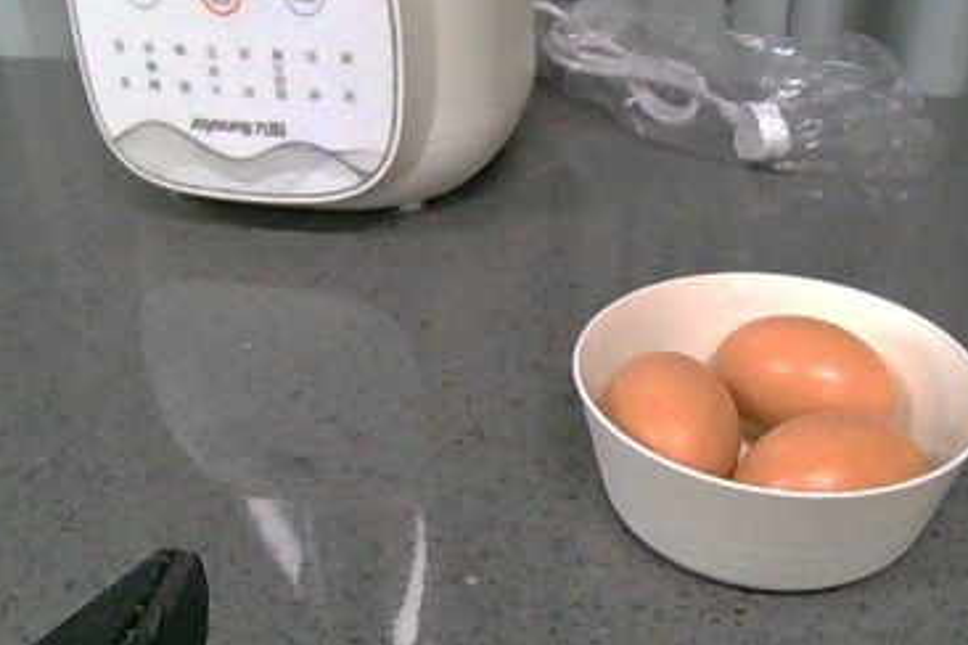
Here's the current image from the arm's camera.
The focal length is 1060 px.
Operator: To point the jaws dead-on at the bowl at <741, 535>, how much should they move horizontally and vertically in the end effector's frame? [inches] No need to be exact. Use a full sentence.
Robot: To center the bowl at <741, 535> on the tool axis, the gripper moves 2 in right and 4 in down.
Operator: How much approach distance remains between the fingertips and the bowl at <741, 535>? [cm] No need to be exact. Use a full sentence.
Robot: The remaining forward travel before the fingers are even with the bowl at <741, 535> is 14 cm.
